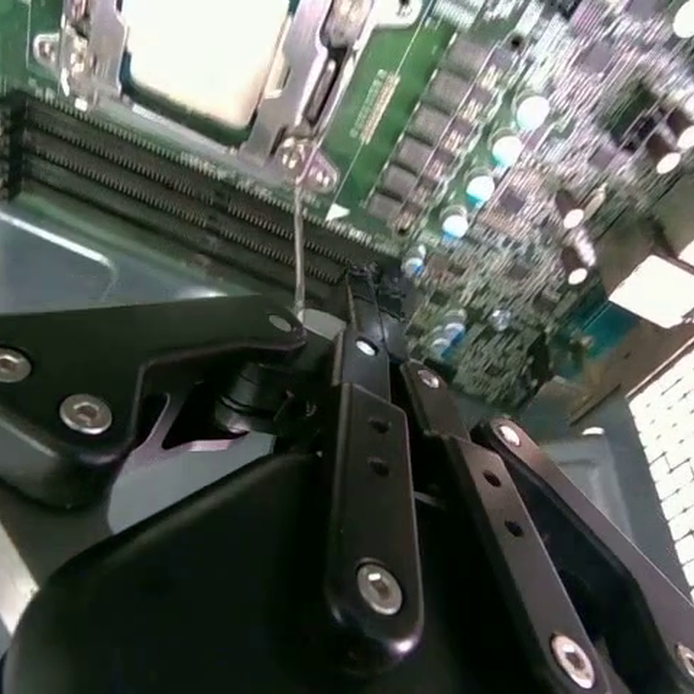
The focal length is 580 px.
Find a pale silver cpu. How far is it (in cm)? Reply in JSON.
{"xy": [197, 60], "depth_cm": 16.4}
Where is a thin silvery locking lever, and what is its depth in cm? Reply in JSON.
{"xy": [298, 233], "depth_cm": 19.9}
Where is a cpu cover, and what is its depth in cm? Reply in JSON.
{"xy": [320, 80], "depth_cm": 16.5}
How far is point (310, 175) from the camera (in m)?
0.19
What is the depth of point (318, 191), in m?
0.19
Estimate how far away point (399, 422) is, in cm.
9.6
